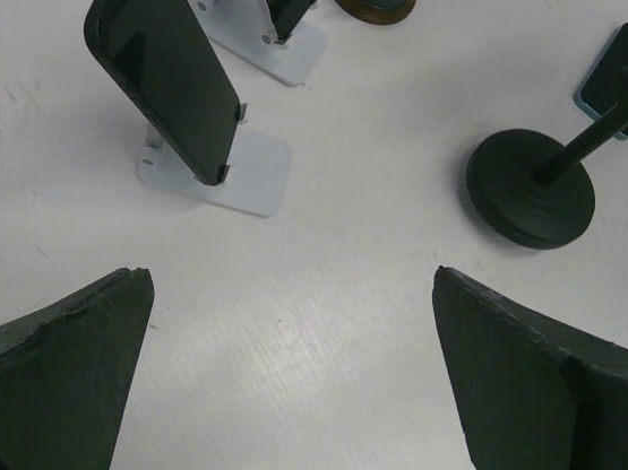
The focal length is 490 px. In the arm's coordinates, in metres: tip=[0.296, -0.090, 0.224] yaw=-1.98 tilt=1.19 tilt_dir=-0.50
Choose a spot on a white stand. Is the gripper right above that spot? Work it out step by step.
White stand: pixel (252, 188)
Where the gripper would land: (227, 326)
Offset right in the picture ~ 0.015 m
Offset up in the picture ~ 0.104 m
Picture right, in the arm's axes = (cos(yaw), sin(yaw)) = (cos(-1.98), sin(-1.98)) = (-0.398, -0.917)
Picture up, in the arm's axes = (-sin(yaw), cos(yaw)) = (0.917, -0.398)
Move = offset right * picture right + offset up * picture up = 0.015 * (-0.398, -0.917) + 0.104 * (0.917, -0.398) = (0.089, -0.055) m
Target = tip + move = (0.296, -0.090) + (0.089, -0.055) = (0.385, -0.145) m
Distance to move = sqrt(0.089**2 + (-0.055)**2) = 0.105 m
Lined up (within 0.02 m)? 0.105 >= 0.02, so no
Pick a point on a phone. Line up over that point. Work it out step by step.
Phone: pixel (148, 44)
Where the gripper would land: (227, 326)
Offset right in the picture ~ -0.055 m
Offset up in the picture ~ 0.114 m
Picture right, in the arm's axes = (cos(yaw), sin(yaw)) = (cos(-1.98), sin(-1.98)) = (-0.398, -0.917)
Picture up, in the arm's axes = (-sin(yaw), cos(yaw)) = (0.917, -0.398)
Move = offset right * picture right + offset up * picture up = -0.055 * (-0.398, -0.917) + 0.114 * (0.917, -0.398) = (0.126, 0.005) m
Target = tip + move = (0.296, -0.090) + (0.126, 0.005) = (0.422, -0.085) m
Distance to move = sqrt(0.126**2 + 0.005**2) = 0.126 m
Lined up before moving (within 0.02 m)? 0.126 >= 0.02, so no
